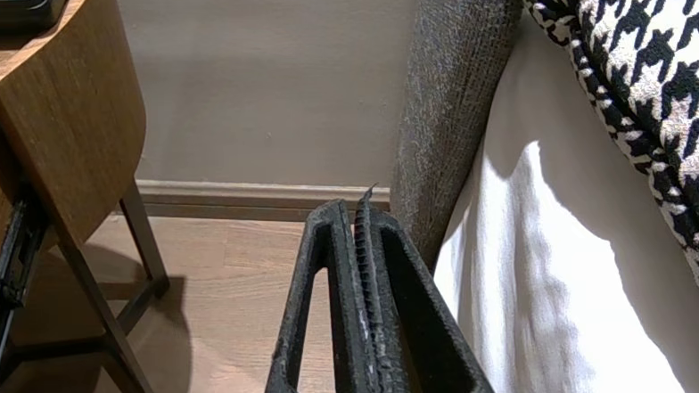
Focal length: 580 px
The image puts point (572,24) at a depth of 30.7 cm.
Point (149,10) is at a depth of 74.0 cm.
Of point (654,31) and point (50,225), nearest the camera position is point (654,31).
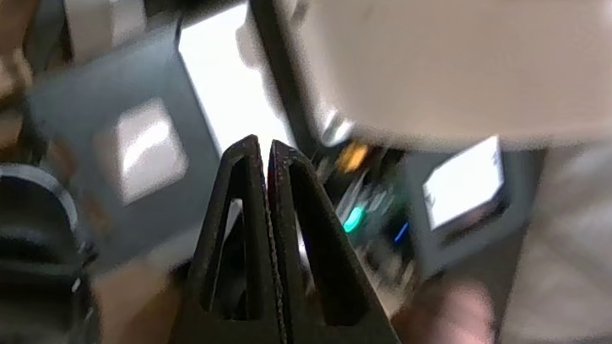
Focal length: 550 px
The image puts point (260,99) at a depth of 39.9 cm.
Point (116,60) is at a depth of 35.0 cm.
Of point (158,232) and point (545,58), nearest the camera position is point (545,58).
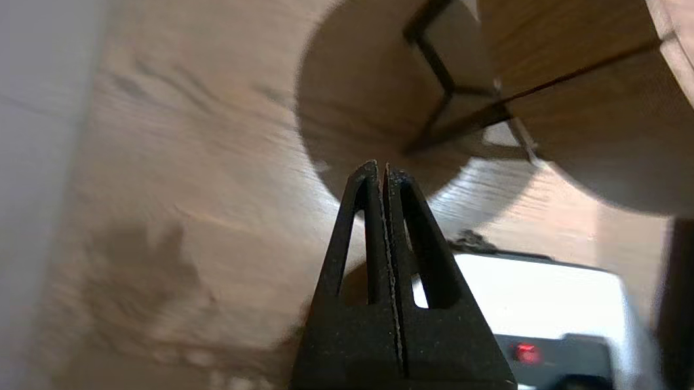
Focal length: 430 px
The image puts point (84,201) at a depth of 79.6 cm.
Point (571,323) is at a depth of 58.5 cm.
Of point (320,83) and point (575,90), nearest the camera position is point (575,90).
